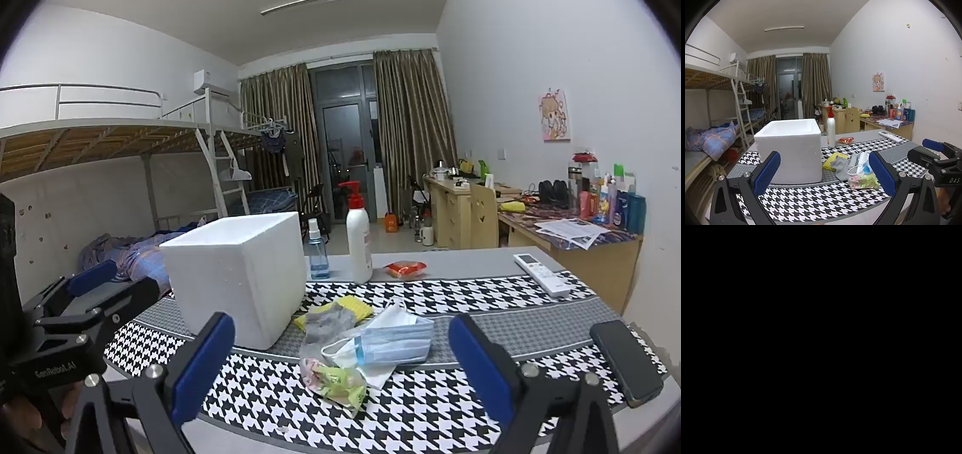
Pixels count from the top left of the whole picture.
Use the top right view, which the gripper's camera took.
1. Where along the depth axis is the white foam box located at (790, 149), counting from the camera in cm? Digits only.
24.2
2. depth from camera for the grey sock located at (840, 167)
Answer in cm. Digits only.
33.5
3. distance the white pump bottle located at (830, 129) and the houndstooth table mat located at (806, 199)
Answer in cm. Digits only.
32.9
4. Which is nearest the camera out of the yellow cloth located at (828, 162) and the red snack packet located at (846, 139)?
yellow cloth
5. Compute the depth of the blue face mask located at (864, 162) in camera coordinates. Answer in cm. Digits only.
30.1
